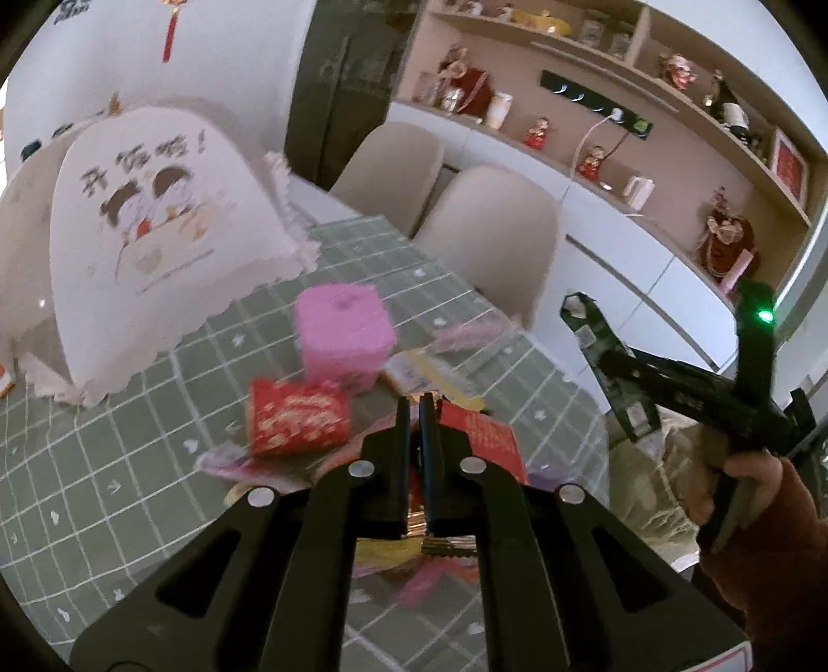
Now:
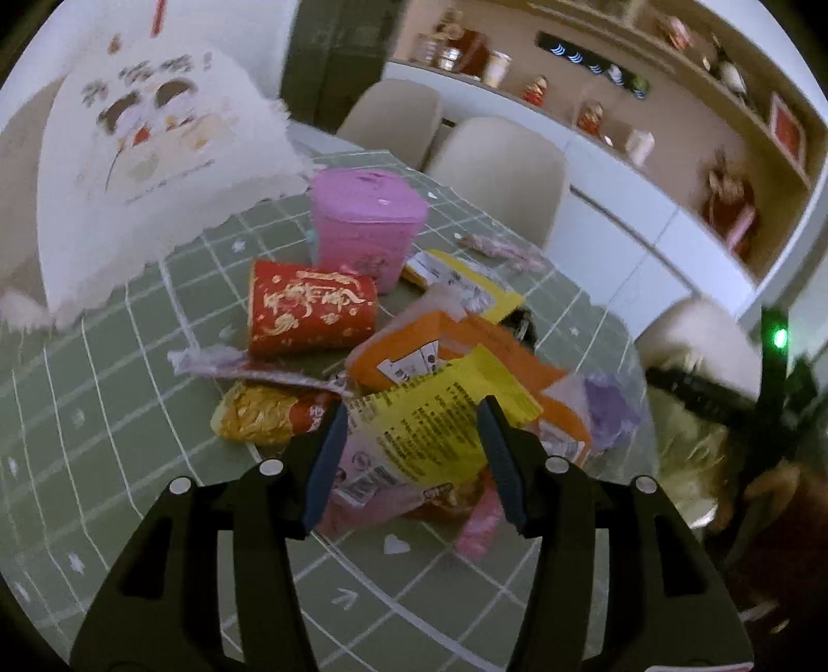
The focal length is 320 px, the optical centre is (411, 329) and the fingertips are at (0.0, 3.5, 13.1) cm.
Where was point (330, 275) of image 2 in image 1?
[312, 398]
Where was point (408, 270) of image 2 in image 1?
[385, 373]
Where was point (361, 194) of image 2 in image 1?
[337, 321]
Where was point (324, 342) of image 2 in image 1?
[307, 450]
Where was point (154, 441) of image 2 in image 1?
[181, 511]
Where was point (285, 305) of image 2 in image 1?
[276, 429]
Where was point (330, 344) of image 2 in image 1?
[312, 450]
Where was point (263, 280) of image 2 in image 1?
[259, 407]
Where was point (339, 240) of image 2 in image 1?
[320, 363]
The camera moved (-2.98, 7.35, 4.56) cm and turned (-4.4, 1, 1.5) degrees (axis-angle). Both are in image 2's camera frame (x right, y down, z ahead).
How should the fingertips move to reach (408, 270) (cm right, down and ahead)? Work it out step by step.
Same point in image 1: (385, 373)
Lens distortion: small
Without the rotation = (385, 373) rotated by (4.4, -1, -1.5) degrees = (380, 349)
Shift in y = 349 - 270 = 79 px
Pixels from centre = 349 - 329 = 20 px
Depth = (focal length * move down - pixels from centre * move ahead) / shift = (320 * 7.35 - 20 * 4.56) / 79 = (2352 - 91.2) / 79 = 2260.8 / 79 = 28.6 cm
Right of the camera = (x - centre x) * depth / focal length = (408 - 411) * 28.6 / 320 = -0.3 cm
Down from the camera = (y - centre y) * depth / focal length = (270 - 329) * 28.6 / 320 = -5.3 cm
Offset = (right, down, depth) - fingertips = (-0.3, -5.3, 28.6) - (0.0, 3.5, 13.1) = (-0.3, -8.8, 15.5) cm
Between the fingers? no
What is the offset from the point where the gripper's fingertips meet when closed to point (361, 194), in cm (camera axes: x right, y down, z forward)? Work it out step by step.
Same point in image 1: (337, 321)
Lens distortion: too large to triangulate
Depth: about 20.7 cm
Right of the camera: about -3.5 cm
Down from the camera: about -9.4 cm
Offset = (right, down, depth) - fingertips = (-3.5, -9.4, 20.7) - (0.0, 3.5, 13.1) = (-3.5, -12.9, 7.6) cm
Between the fingers? no
